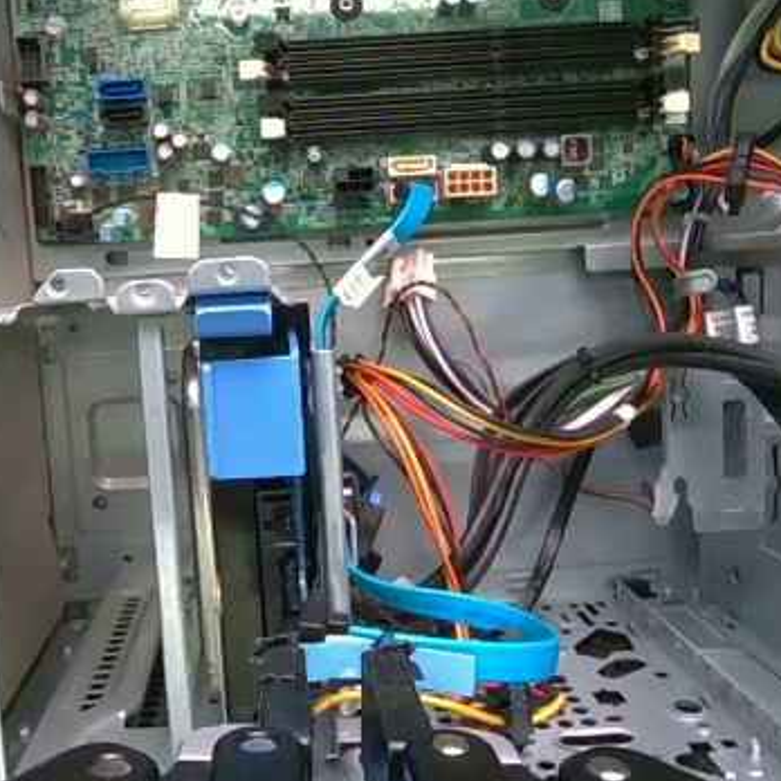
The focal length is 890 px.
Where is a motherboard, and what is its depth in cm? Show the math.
Location: (288, 14)
Edges: (14, 28), (692, 11)
Size in the image = sqrt((692 - 14)^2 + (28 - 11)^2) = 678 px
Physical size ≈ 25.0 cm
Distance from the camera = focal length * physical size / size in the image = 890 * 25.0 / 678 = 32.8 cm
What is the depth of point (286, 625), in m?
0.204
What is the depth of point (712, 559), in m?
0.337
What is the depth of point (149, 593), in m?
0.344
